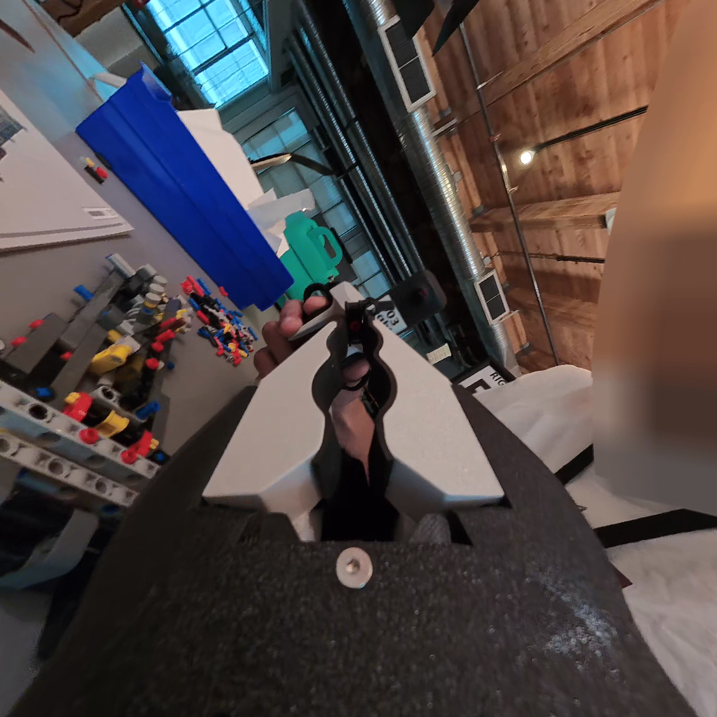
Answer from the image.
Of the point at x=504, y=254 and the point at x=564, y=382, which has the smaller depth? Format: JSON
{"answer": "point at x=564, y=382"}
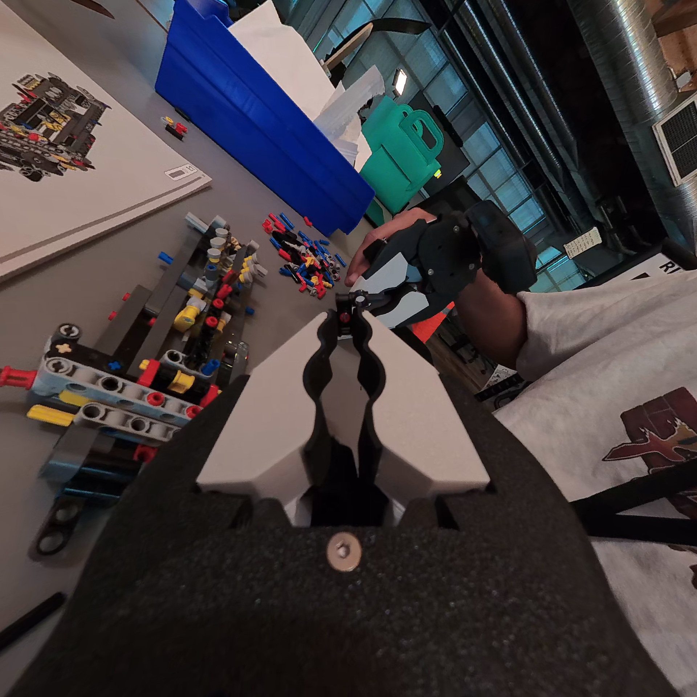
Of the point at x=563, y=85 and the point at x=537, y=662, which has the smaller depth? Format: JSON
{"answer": "point at x=537, y=662"}
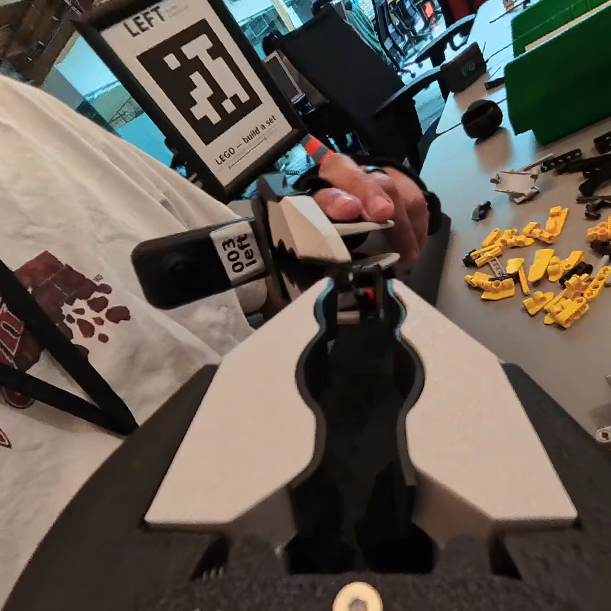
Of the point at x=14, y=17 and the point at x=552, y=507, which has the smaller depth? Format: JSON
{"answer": "point at x=552, y=507"}
